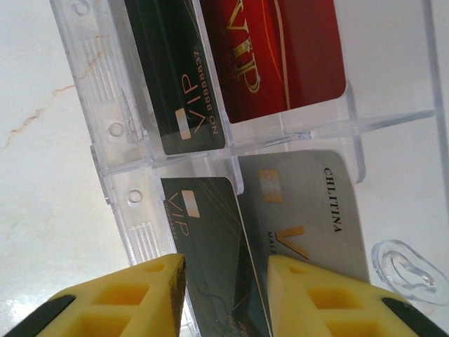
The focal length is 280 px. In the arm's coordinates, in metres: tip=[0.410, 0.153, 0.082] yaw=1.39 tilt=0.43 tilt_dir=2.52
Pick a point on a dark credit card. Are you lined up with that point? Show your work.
Dark credit card: pixel (210, 228)
Spot straight below the gripper: (227, 267)
Gap right in the image ≈ -0.005 m
Gap up in the image ≈ 0.012 m
Image right, in the arm's axes = (cos(yaw), sin(yaw)) = (cos(1.39), sin(1.39)) = (0.180, 0.984)
Image up, in the arm's axes = (-sin(yaw), cos(yaw)) = (-0.984, 0.180)
Move = gap right · image right + gap up · image up = -0.005 · (0.180, 0.984) + 0.012 · (-0.984, 0.180) = (-0.013, -0.003) m
Goal = tip + move = (0.410, 0.153) + (-0.013, -0.003) = (0.397, 0.150) m
Length of the move = √((-0.013)² + (-0.003)²) = 0.013 m
Lined up (within 0.02 m)? 0.013 < 0.02, so yes
